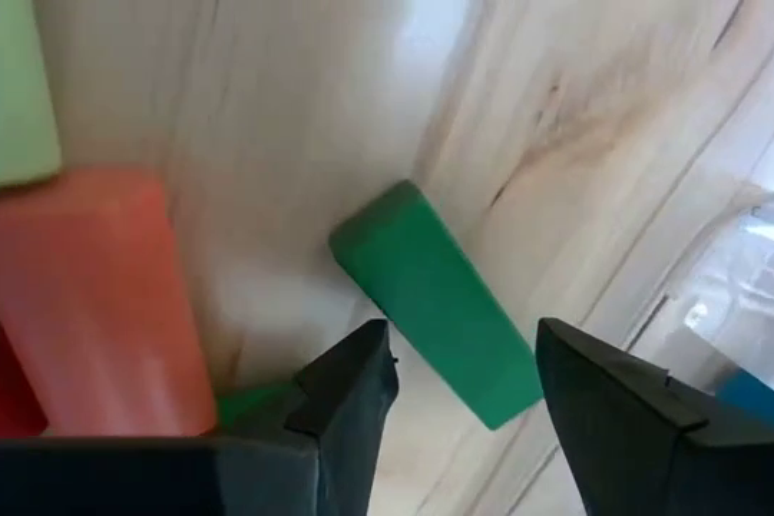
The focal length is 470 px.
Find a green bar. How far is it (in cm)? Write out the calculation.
Pixel: (439, 304)
Endpoints: (405, 336), (482, 281)
Size in pixels = √((482 − 405)² + (336 − 281)²) = 95 px
Actual size ≈ 2.2 cm
Depth = focal length × actual size ÷ size in pixels = 470 × 2.2 ÷ 95 = 10.9 cm
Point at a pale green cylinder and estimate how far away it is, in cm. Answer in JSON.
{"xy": [0, 93], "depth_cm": 6.7}
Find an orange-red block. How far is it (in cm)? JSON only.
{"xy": [95, 293], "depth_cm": 7.8}
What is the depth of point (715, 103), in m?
0.12
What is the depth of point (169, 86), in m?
0.09
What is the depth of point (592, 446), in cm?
7.9
